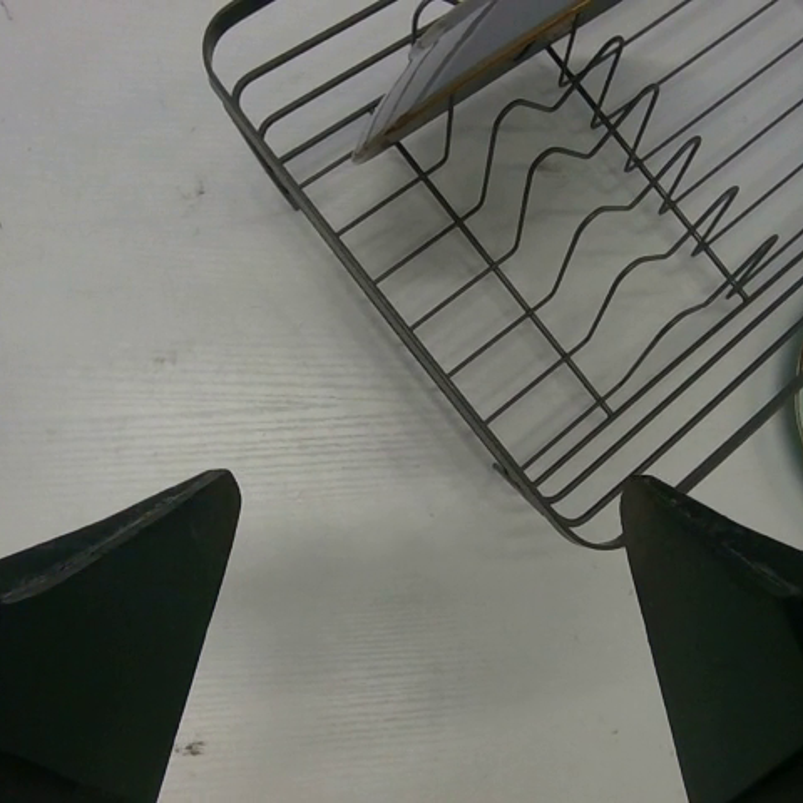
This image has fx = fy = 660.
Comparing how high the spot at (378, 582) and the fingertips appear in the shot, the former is lower.
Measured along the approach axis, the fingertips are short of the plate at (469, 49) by 14.1 cm.
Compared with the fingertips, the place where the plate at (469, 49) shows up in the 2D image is higher.
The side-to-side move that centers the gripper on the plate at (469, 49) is 1.0 cm to the right.
